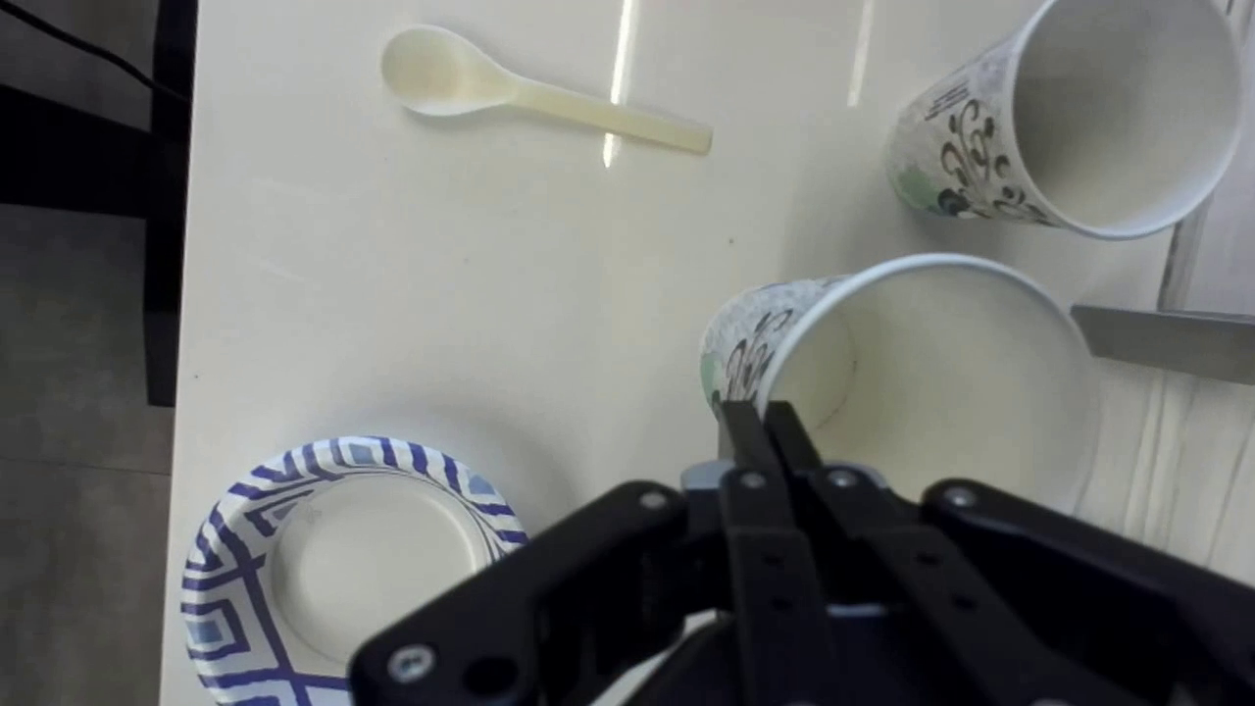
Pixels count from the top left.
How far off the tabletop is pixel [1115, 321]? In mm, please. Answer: Around 31 millimeters
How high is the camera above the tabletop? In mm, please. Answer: Around 342 millimeters
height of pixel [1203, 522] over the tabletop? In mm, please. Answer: Around 19 millimeters
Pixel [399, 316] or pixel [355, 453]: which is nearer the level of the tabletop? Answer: Pixel [399, 316]
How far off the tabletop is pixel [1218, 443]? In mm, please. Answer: Around 18 millimeters
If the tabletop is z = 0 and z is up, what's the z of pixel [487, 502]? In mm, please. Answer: Around 36 millimeters
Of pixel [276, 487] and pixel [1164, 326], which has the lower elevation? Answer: Pixel [276, 487]
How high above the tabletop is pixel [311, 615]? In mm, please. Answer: Around 0 millimeters
